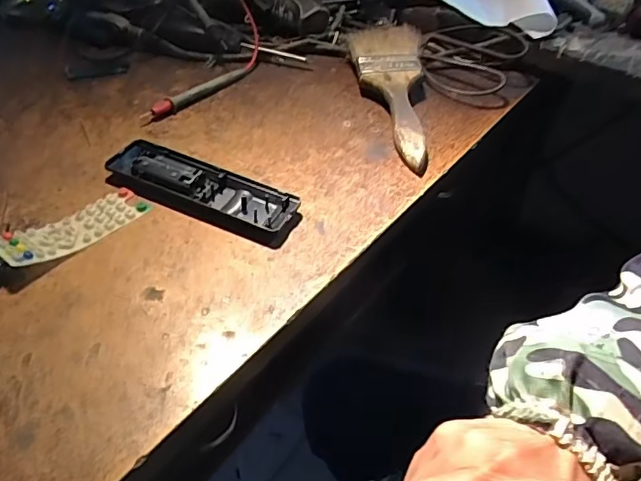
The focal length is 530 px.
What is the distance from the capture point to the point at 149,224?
35.3 cm

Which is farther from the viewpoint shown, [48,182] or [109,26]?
[109,26]

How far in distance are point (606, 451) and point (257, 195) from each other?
0.856ft

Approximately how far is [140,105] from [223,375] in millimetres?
277

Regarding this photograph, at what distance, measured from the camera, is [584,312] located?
1.189ft

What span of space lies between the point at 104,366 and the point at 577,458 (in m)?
0.25

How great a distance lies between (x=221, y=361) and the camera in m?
0.28

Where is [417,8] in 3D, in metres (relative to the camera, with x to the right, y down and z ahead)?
(0.107, -0.255, 0.578)

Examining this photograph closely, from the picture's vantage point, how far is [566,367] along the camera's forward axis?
11.56 inches

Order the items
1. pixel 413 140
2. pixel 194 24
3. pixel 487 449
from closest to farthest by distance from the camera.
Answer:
pixel 487 449, pixel 413 140, pixel 194 24

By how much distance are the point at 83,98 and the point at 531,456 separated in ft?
1.41

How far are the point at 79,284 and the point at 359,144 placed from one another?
24.3 cm

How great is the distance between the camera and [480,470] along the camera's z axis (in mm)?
242

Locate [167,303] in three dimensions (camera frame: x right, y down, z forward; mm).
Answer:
(-90, 37, 308)

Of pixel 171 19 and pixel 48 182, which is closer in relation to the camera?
pixel 48 182

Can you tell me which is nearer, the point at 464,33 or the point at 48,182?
the point at 48,182

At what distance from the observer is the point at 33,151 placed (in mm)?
399

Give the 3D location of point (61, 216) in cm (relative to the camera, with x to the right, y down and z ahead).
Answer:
(-17.4, -1.6, 35.4)

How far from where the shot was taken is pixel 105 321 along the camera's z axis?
11.61 inches

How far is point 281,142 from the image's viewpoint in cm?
43.2

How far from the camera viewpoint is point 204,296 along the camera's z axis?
0.32m

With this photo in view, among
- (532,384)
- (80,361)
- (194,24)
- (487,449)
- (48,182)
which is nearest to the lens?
(487,449)

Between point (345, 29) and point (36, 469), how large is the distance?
1.644 ft
